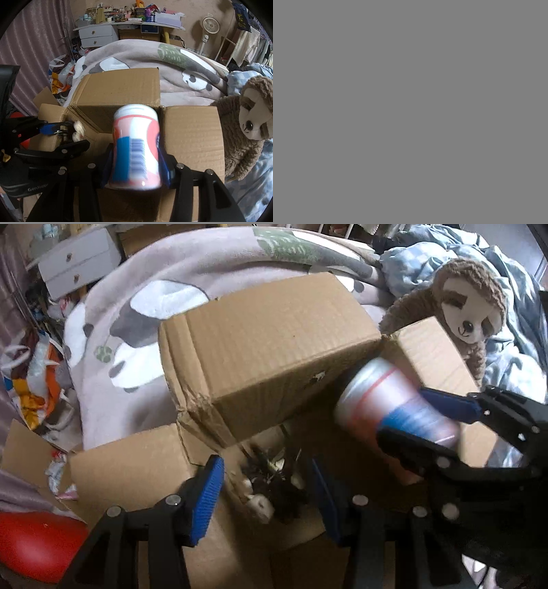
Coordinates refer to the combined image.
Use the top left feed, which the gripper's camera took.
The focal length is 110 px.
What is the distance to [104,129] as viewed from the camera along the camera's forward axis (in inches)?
9.97

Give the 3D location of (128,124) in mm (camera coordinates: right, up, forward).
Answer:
(-7, -5, 97)

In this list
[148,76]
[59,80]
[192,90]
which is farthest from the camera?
[59,80]

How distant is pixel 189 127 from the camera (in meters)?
0.110

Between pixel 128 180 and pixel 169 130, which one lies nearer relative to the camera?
pixel 128 180

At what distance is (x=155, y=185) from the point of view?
70 mm

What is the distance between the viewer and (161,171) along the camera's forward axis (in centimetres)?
7.8

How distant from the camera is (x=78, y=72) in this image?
1.385 feet

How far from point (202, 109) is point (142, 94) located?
85mm

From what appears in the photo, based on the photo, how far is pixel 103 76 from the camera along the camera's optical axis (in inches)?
7.73

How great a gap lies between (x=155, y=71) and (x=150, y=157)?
0.460 ft

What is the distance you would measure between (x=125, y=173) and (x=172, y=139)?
0.064m

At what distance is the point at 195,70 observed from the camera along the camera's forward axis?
0.360m

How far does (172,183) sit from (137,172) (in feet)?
0.092

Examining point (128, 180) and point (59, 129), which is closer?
point (128, 180)

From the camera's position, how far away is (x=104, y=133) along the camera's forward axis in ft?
0.910

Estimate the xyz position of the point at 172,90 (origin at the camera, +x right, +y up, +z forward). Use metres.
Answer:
(0.148, 0.110, 0.390)

